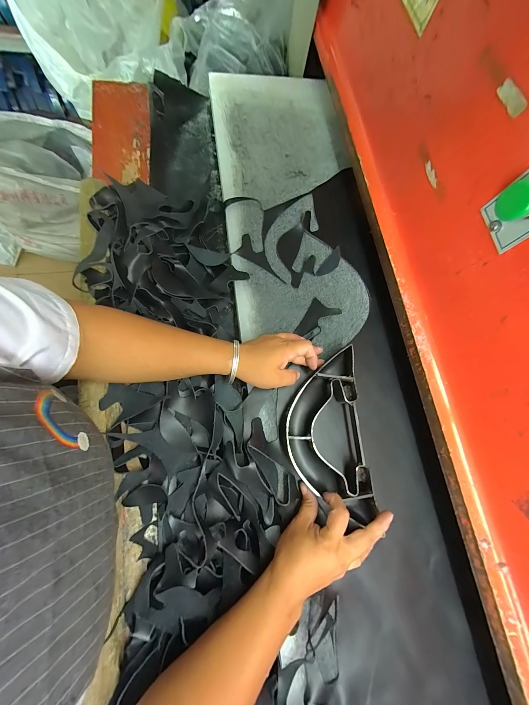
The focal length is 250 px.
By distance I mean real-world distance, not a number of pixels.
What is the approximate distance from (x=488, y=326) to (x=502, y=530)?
24.9cm

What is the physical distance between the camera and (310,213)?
48.4 centimetres

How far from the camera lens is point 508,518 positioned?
29.5 centimetres

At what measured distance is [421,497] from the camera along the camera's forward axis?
39.2 centimetres

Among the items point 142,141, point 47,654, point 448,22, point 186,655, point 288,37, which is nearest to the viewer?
point 47,654

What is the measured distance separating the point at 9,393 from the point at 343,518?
350mm

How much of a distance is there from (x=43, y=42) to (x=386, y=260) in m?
1.077

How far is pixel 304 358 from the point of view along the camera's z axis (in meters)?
0.387

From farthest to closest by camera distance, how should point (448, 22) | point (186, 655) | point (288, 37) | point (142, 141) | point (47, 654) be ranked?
point (288, 37)
point (142, 141)
point (448, 22)
point (186, 655)
point (47, 654)

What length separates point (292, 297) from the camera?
44.8cm

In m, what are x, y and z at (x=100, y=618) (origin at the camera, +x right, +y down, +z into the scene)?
(-0.127, 0.206, 0.194)

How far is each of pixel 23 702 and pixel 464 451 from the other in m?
0.457

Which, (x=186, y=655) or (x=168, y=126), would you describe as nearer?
(x=186, y=655)

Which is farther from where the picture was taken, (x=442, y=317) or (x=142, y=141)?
(x=142, y=141)

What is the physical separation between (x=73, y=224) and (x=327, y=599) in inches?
60.02

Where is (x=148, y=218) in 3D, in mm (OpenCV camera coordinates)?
(-206, -237, 443)

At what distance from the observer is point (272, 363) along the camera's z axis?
34.6 cm

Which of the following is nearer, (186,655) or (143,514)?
(186,655)

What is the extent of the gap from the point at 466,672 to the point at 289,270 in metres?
0.629

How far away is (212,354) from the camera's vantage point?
342mm

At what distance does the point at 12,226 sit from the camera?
1109 mm

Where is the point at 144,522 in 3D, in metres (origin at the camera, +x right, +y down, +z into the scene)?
(-0.167, 0.237, 0.348)

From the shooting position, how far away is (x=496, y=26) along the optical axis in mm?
257
